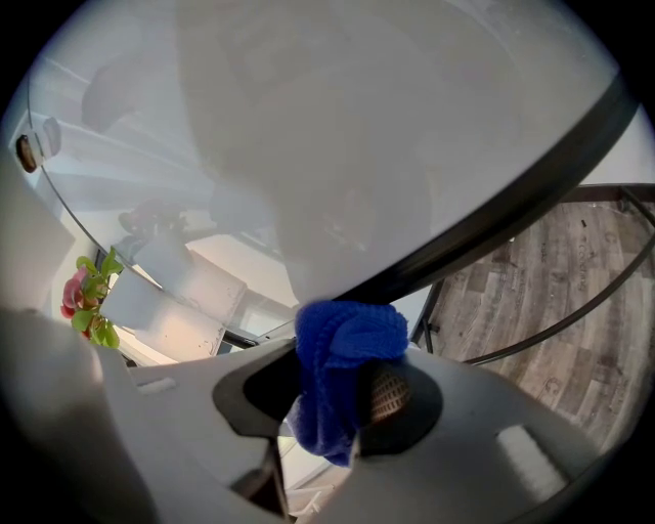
**Work out how far pixel (192, 324) is from the camera's viewpoint. Round it.**
About 14 cm from the camera.

**Please compare pixel (447, 315) and pixel (392, 353) and say which is nearer to the camera.**
I'd say pixel (392, 353).

**Which is closer: pixel (467, 285), pixel (202, 340)?**
Closer: pixel (202, 340)

**From where this photo was taken, how far away is pixel (437, 293)? Round it.**
Estimated at 78 cm.

**Let me check the distance from pixel (392, 353) to pixel (192, 324). Round it.**
I get 21 cm.

**the depth at pixel (469, 299)? Round it.**
64 cm from the camera.

